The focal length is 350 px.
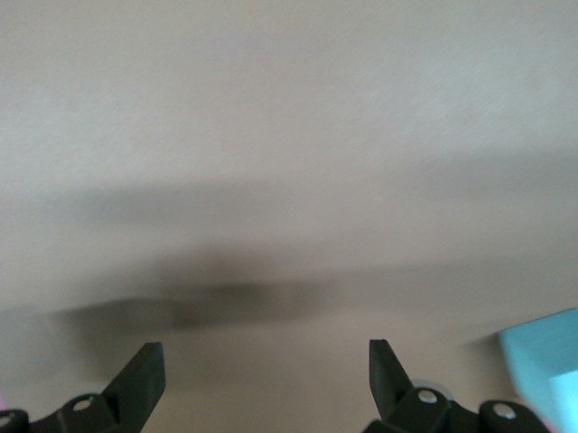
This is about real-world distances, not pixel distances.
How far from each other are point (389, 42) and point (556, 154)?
14.5 centimetres

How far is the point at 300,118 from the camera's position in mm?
252

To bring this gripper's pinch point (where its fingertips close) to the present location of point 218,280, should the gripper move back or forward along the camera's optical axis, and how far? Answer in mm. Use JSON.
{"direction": "forward", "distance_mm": 112}

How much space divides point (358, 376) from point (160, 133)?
0.249 meters

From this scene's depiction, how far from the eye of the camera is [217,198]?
0.264 m

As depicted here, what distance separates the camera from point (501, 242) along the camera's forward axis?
0.864 feet

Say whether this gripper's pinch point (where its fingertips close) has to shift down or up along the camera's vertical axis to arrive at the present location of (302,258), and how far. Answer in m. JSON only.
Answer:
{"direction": "up", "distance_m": 0.028}

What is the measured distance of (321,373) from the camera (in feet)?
0.945

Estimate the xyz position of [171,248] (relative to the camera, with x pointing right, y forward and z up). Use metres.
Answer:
(-0.094, 0.273, -0.024)

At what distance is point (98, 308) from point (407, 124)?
0.282m

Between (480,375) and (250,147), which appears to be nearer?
(250,147)

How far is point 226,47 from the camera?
244mm

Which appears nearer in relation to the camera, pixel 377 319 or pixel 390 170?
pixel 390 170

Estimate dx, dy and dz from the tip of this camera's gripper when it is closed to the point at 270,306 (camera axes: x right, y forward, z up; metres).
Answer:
(-0.006, 0.114, -0.011)

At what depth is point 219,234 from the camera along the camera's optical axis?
0.269 m

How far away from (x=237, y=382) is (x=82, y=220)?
18.1cm

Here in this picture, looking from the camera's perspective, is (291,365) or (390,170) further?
(291,365)

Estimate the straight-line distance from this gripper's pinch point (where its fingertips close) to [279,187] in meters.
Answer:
0.128

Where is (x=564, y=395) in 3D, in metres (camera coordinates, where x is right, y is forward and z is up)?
(0.177, 0.225, -0.115)

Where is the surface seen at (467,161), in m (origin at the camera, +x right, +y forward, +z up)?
(0.128, 0.253, 0.041)

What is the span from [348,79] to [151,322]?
243mm

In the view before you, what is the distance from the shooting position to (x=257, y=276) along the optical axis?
274 millimetres

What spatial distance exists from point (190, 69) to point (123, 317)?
0.666ft

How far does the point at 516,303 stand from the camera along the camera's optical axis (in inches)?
10.74

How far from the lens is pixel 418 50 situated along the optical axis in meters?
0.240
